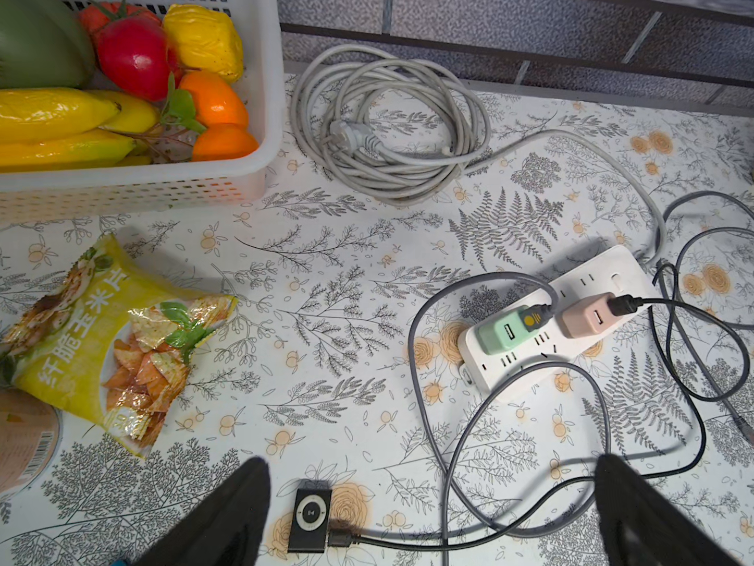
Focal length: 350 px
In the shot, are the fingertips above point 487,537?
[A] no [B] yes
B
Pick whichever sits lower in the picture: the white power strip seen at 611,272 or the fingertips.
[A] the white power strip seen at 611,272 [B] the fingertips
B
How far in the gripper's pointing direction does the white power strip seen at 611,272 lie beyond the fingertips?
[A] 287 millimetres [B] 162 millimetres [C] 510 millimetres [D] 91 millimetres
A
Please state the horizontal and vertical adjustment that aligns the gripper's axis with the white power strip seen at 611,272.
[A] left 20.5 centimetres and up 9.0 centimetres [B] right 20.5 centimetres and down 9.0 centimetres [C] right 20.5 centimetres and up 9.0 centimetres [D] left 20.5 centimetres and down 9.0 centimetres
B
